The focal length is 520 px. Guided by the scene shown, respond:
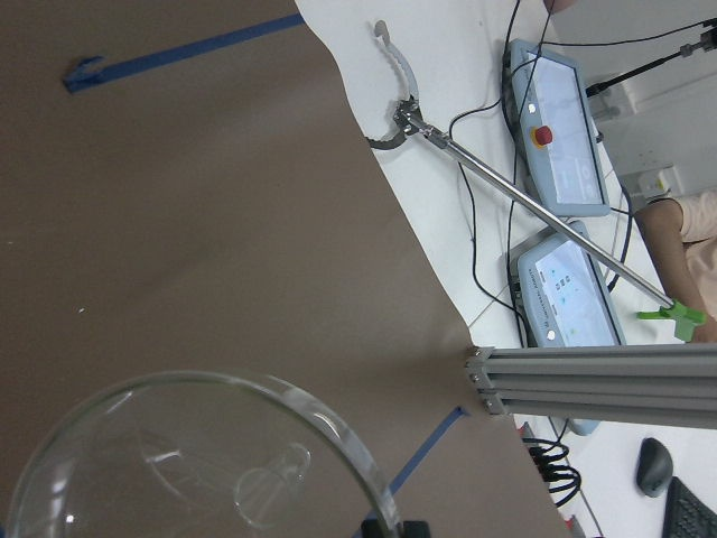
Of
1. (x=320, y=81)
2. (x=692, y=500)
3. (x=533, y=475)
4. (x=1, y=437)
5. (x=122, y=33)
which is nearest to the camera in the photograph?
(x=1, y=437)

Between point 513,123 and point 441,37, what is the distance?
175mm

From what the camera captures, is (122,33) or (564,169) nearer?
(122,33)

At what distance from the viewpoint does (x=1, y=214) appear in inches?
12.05

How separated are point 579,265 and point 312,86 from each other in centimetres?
57.4

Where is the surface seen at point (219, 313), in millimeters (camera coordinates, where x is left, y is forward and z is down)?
(102, 379, 31)

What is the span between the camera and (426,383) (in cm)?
49.2

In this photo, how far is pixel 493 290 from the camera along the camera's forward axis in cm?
74.0

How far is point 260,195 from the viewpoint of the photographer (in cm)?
41.4

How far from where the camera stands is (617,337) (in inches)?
34.51

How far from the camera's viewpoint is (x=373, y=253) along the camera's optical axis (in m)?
0.476

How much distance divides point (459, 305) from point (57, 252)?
0.495 m

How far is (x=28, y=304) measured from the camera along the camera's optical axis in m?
0.308

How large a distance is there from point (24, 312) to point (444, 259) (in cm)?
49.3

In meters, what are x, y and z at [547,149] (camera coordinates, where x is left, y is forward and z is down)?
(-0.301, 0.829, -0.194)

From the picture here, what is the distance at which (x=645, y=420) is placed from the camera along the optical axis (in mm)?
414

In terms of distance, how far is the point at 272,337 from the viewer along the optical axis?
40.3 centimetres

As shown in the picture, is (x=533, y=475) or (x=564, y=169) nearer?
(x=533, y=475)

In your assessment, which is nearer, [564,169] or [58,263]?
[58,263]

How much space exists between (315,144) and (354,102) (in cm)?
20.1

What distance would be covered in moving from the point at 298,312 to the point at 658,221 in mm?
1149

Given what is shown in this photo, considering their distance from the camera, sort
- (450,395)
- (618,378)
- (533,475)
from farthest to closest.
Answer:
(533,475)
(450,395)
(618,378)

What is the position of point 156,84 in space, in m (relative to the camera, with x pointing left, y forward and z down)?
(0.146, 0.375, -0.135)
